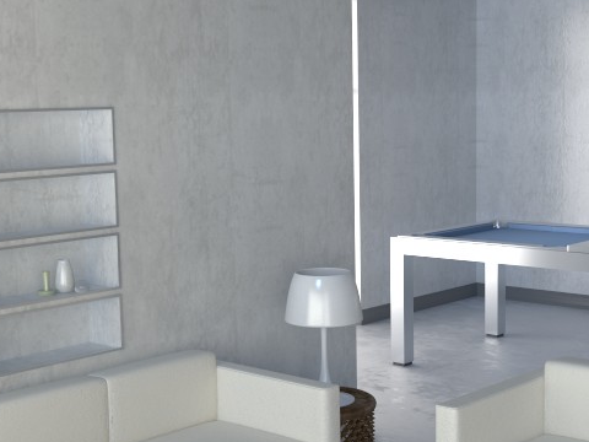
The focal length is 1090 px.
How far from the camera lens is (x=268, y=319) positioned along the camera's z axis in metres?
5.06

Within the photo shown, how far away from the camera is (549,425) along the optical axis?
4.24 m

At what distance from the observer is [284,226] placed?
5102 mm

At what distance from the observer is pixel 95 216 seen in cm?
446

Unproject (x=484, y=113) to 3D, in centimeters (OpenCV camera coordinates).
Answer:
(157, -89, 911)

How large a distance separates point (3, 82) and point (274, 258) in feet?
5.33

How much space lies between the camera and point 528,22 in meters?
8.76

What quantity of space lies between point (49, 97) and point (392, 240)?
3197 millimetres

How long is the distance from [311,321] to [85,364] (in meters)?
0.99

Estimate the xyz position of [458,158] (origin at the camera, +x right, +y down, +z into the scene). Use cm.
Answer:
(134, -51, 900)

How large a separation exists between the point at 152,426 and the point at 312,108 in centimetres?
176

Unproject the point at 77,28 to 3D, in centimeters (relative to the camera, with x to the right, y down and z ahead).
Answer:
(-83, -74, 418)

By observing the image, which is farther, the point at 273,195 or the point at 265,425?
the point at 273,195

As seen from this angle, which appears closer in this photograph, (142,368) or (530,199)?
(142,368)

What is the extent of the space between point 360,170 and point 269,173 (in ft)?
10.2

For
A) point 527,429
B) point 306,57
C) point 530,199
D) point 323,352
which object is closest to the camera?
point 527,429

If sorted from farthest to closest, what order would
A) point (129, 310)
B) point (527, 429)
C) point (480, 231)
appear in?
point (480, 231) → point (129, 310) → point (527, 429)

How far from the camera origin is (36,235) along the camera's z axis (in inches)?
161

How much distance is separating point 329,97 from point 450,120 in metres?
3.78

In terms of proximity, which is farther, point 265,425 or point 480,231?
point 480,231

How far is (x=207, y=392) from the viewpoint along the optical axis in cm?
447

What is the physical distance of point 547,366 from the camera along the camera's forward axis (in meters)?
4.22

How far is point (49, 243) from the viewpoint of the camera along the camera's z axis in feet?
13.6
